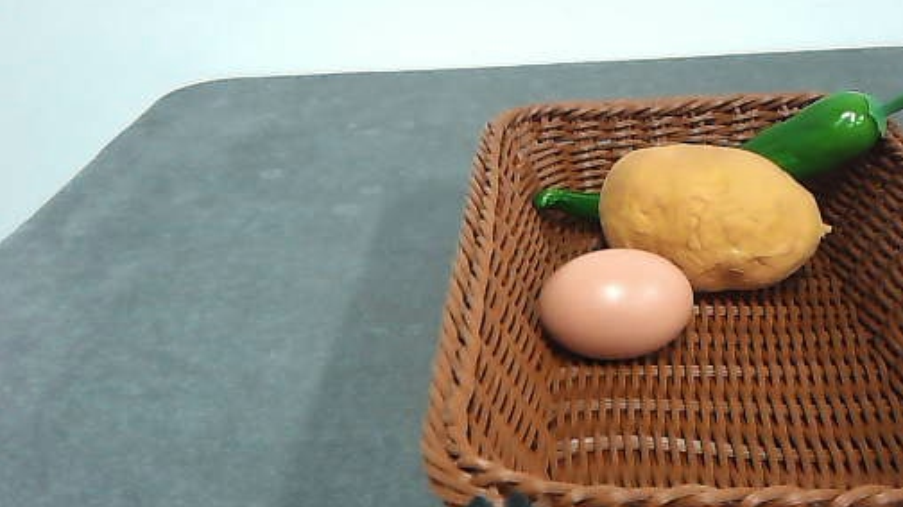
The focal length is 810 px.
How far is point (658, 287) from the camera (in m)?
0.31
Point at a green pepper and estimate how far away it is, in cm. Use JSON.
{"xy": [816, 135], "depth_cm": 37.0}
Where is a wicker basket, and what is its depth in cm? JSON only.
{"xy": [502, 429], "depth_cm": 25.4}
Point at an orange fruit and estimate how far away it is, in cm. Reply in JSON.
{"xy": [712, 215], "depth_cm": 32.6}
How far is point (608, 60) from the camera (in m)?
0.70
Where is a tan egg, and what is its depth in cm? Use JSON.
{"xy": [613, 303], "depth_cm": 30.3}
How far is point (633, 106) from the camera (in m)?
0.42
